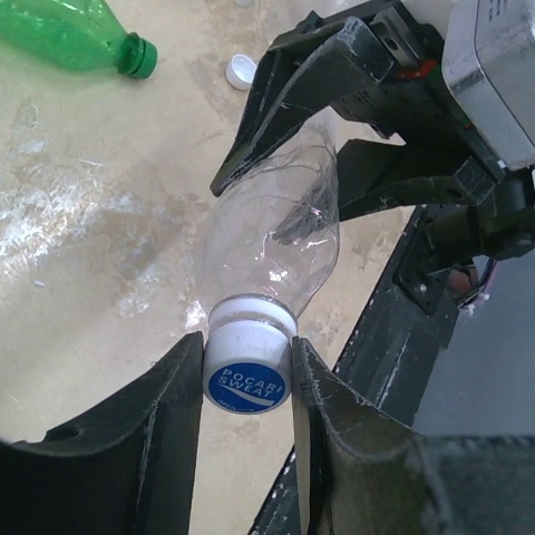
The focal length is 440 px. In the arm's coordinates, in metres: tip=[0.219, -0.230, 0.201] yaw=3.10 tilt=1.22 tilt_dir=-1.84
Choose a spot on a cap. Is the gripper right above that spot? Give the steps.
Cap: at (246, 359)
Spot straight below the gripper: (246, 342)
Offset right in the image ≈ -0.006 m
Offset up in the image ≈ -0.007 m
Image right, in the arm's axes = (cos(yaw), sin(yaw)) = (cos(3.10), sin(3.10)) = (-0.999, 0.042)
Image up, in the arm's axes = (-sin(yaw), cos(yaw)) = (-0.042, -0.999)
Move = offset right × image right + offset up × image up = -0.006 × (-0.999, 0.042) + (-0.007) × (-0.042, -0.999) = (0.006, 0.007) m
New position = tip + move = (0.219, -0.230) + (0.006, 0.007) = (0.225, -0.223) m
Length of the move = √(0.006² + 0.007²) = 0.009 m
Lined up (within 0.02 m)? 0.009 < 0.02, so yes
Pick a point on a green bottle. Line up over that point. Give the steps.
Green bottle: at (78, 33)
Spot straight below the gripper: (246, 342)
Offset right in the image ≈ -0.059 m
Offset up in the image ≈ 0.233 m
Image right, in the arm's axes = (cos(yaw), sin(yaw)) = (cos(3.10), sin(3.10)) = (-0.999, 0.042)
Image up, in the arm's axes = (-sin(yaw), cos(yaw)) = (-0.042, -0.999)
Move = offset right × image right + offset up × image up = -0.059 × (-0.999, 0.042) + 0.233 × (-0.042, -0.999) = (0.049, -0.235) m
New position = tip + move = (0.219, -0.230) + (0.049, -0.235) = (0.268, -0.465) m
Length of the move = √(0.049² + (-0.235)²) = 0.240 m
Lined up already (within 0.02 m)? 0.240 ≥ 0.02, so no
